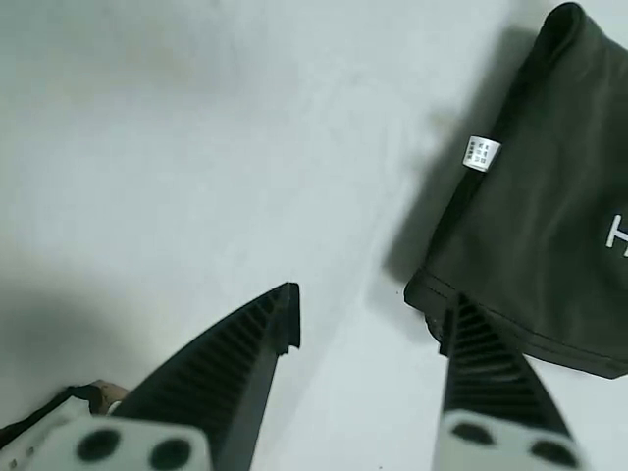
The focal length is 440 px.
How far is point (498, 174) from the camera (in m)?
0.213
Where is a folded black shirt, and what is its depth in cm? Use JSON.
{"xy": [549, 236], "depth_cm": 23.8}
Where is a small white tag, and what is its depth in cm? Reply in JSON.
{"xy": [480, 153], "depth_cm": 21.1}
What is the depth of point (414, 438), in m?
0.269
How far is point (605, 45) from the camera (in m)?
0.218
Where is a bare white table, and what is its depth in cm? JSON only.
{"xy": [178, 147], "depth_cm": 21.8}
